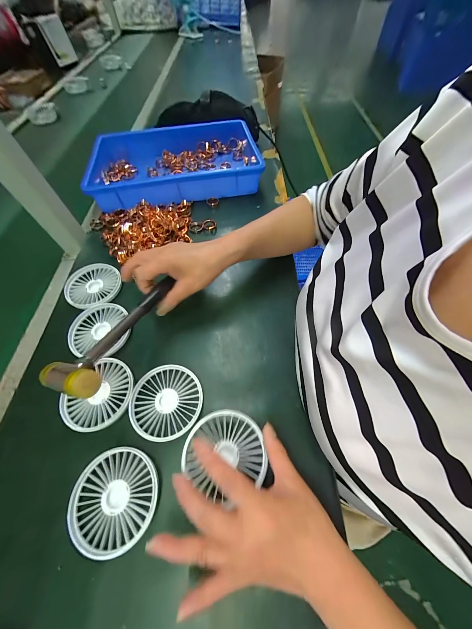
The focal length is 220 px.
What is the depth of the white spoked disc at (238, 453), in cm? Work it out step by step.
Endpoints: (225, 409), (225, 505)
Real size ~ 10.3 cm
Size in the image = 505 - 409 = 96 px
Distance = focal length * real size / size in the image = 220 * 10.3 / 96 = 23.6 cm
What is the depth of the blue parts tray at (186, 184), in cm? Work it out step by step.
Endpoints: (81, 181), (264, 161)
Real size ~ 43.9 cm
Size in the image = sqrt((264 - 81)**2 + (181 - 161)**2) = 184 px
Distance = focal length * real size / size in the image = 220 * 43.9 / 184 = 52.5 cm
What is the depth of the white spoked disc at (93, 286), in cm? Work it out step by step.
Endpoints: (64, 286), (122, 286)
Real size ~ 9.8 cm
Size in the image = 122 - 64 = 58 px
Distance = focal length * real size / size in the image = 220 * 9.8 / 58 = 37.2 cm
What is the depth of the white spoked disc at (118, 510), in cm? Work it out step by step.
Endpoints: (113, 448), (112, 559)
Real size ~ 11.7 cm
Size in the image = sqrt((113 - 112)**2 + (559 - 448)**2) = 111 px
Distance = focal length * real size / size in the image = 220 * 11.7 / 111 = 23.2 cm
